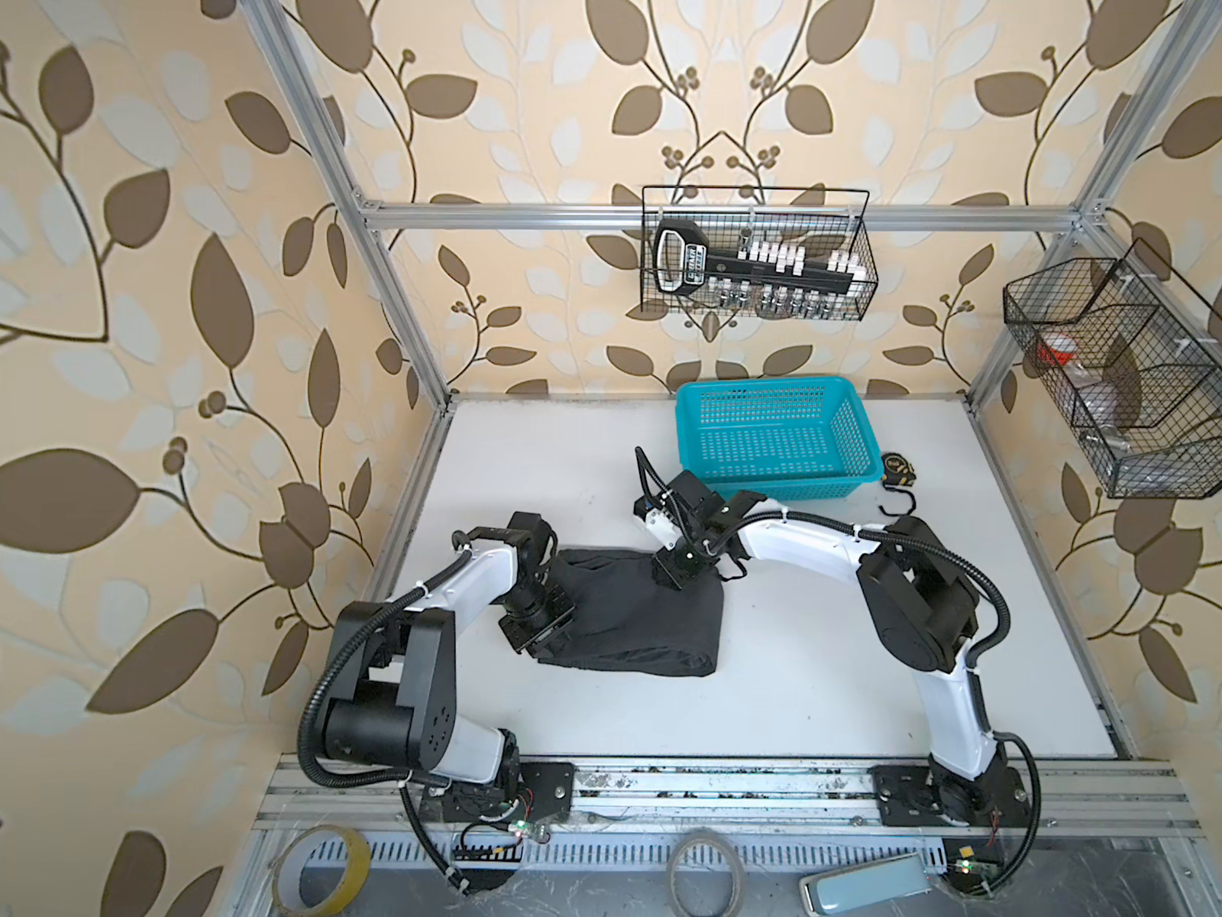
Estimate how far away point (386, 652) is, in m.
0.489
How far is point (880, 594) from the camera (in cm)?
51.8
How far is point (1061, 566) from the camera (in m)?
1.012
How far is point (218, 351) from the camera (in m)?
0.673
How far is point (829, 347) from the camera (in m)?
1.167
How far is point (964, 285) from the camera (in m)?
1.056
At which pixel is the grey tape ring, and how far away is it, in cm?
(699, 832), 73.7 cm
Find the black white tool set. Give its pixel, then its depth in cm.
(683, 263), 86.6 cm
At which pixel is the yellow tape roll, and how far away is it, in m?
(289, 868), 0.676 m
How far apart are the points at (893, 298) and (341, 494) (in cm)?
103.8
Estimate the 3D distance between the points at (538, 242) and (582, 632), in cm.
66.5
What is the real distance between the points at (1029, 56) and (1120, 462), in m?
0.576
